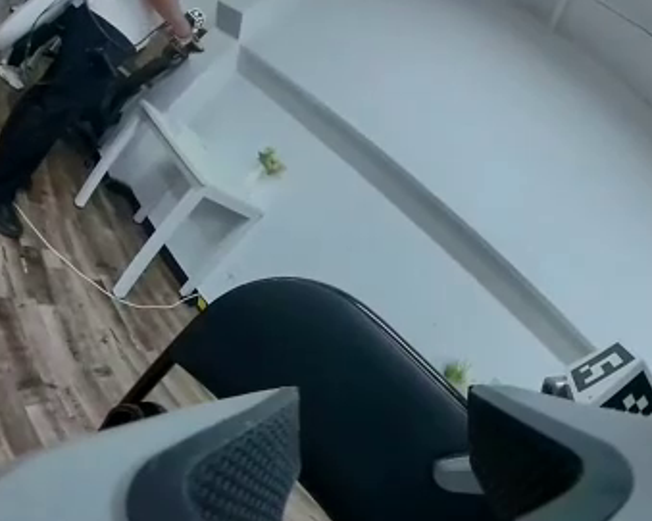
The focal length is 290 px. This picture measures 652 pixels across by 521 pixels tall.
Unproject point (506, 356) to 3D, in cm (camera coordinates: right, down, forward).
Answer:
(98.4, 55.4, 137.4)

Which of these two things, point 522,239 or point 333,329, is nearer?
point 333,329

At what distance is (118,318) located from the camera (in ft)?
4.243

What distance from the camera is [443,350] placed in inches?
57.85

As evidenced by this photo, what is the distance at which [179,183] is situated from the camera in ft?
6.728

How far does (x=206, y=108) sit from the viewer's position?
2073mm

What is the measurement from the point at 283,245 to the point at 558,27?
2483mm

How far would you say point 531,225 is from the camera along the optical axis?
1.309m

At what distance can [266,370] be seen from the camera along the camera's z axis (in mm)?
291

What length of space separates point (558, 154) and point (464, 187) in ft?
2.094

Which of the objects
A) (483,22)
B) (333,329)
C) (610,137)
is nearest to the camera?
(333,329)

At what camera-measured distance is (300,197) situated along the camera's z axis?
1.782 meters

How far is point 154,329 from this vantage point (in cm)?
144.2

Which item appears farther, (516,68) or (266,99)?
(266,99)

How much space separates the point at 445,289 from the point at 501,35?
1769mm

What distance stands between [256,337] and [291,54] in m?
2.136

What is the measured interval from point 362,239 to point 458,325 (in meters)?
0.732

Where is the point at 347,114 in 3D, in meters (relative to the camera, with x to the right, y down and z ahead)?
(0.106, -0.884, 1.640)

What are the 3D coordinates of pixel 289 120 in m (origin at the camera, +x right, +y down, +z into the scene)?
(-0.270, -0.945, 1.871)

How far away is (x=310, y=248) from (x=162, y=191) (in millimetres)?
1290

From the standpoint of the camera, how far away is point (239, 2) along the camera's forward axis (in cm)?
176.7

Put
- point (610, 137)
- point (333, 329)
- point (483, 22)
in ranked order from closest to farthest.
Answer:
point (333, 329), point (610, 137), point (483, 22)

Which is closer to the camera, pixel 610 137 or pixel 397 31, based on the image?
pixel 610 137
